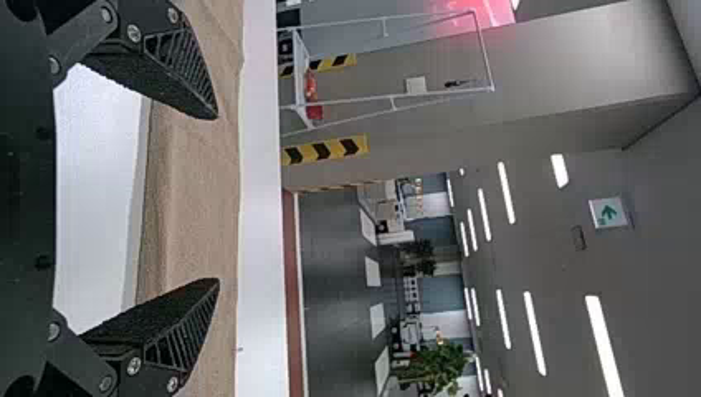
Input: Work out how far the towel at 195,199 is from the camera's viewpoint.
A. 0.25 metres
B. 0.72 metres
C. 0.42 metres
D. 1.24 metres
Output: C
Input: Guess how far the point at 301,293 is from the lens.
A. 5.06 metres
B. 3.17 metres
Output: B
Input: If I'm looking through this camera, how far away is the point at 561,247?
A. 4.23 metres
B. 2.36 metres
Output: A
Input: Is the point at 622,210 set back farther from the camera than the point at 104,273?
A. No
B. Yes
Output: B
